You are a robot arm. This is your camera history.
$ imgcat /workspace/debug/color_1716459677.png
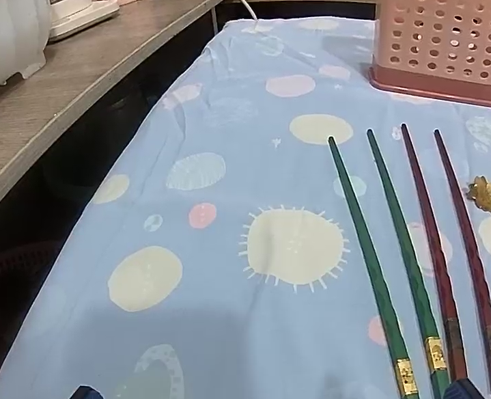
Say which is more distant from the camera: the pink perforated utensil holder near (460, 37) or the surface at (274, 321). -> The pink perforated utensil holder near (460, 37).
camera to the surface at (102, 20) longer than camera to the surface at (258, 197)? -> Yep.
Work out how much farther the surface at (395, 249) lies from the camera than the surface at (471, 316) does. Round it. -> Around 0.04 m.
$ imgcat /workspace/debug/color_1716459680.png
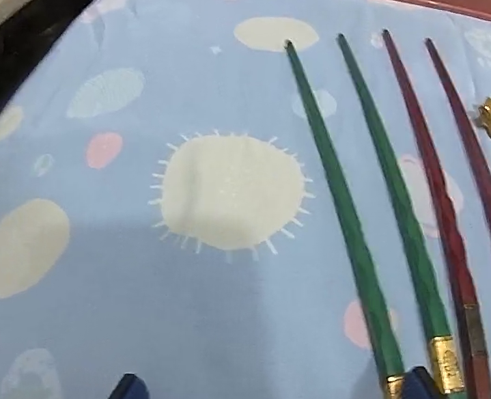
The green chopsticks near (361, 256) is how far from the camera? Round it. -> Around 0.15 m.
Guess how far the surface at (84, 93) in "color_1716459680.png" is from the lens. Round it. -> Around 0.23 m.
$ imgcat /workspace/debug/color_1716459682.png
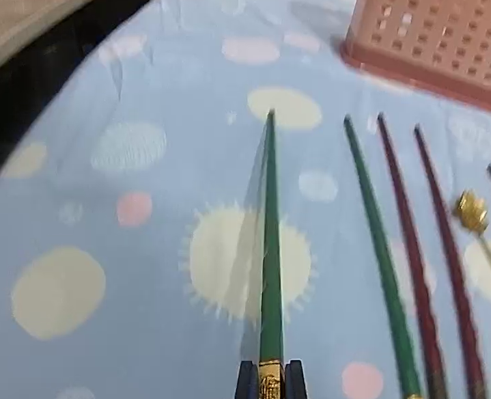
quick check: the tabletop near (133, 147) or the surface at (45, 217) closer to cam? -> The surface at (45, 217).
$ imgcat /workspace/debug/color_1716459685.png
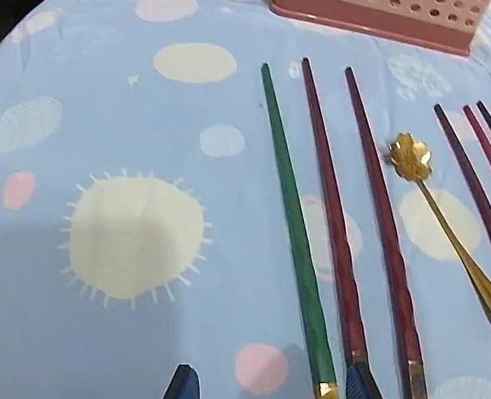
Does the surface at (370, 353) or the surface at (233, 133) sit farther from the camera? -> The surface at (233, 133).
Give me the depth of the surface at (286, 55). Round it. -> Around 0.28 m.
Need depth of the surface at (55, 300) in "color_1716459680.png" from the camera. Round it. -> Around 0.14 m.
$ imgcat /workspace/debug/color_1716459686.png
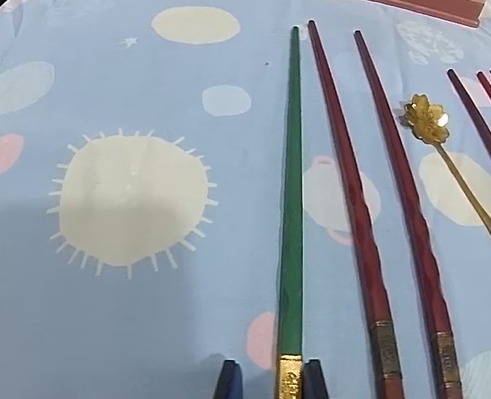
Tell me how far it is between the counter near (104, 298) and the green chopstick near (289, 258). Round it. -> Around 0.06 m.
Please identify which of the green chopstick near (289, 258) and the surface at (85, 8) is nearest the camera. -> The green chopstick near (289, 258).
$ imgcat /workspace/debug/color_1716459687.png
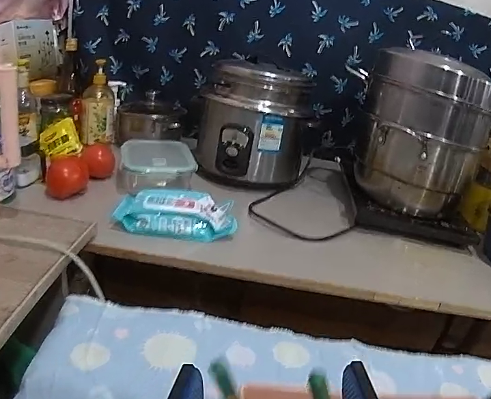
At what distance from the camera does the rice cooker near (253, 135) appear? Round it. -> Around 0.85 m.
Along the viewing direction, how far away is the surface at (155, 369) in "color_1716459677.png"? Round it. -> Around 0.20 m.
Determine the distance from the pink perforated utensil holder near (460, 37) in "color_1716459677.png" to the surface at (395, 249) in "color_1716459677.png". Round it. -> Around 0.24 m.
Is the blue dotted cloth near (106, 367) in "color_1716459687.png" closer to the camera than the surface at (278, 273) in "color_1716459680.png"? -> Nope.
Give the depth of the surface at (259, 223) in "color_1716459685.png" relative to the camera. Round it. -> Around 0.18 m.
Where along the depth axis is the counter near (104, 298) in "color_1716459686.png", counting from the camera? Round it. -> Around 0.13 m.
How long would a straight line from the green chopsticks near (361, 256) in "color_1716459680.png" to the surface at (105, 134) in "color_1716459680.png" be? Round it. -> Around 0.14 m.
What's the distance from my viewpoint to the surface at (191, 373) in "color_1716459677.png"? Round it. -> Around 0.19 m.
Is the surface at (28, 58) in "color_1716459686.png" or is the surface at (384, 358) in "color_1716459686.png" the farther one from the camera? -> The surface at (28, 58) in "color_1716459686.png".
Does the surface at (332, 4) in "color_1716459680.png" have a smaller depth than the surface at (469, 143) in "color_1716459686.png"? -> Nope.
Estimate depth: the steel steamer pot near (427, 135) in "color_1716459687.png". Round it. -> Around 0.73 m.
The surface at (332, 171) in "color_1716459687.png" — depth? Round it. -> Around 1.17 m.
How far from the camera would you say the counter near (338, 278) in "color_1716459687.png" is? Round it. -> Around 0.63 m.
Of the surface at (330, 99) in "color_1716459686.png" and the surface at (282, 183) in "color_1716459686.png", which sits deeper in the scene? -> The surface at (330, 99) in "color_1716459686.png".
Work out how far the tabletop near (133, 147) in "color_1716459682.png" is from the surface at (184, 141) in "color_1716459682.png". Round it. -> Around 0.03 m.
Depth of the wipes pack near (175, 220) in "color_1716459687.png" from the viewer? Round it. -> Around 0.67 m.
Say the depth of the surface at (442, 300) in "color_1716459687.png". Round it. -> Around 0.61 m.
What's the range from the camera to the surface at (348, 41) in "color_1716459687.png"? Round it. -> Around 1.02 m.
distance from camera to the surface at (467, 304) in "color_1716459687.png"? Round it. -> Around 0.61 m.
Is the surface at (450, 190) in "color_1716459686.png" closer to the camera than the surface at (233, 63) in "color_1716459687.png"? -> Yep.
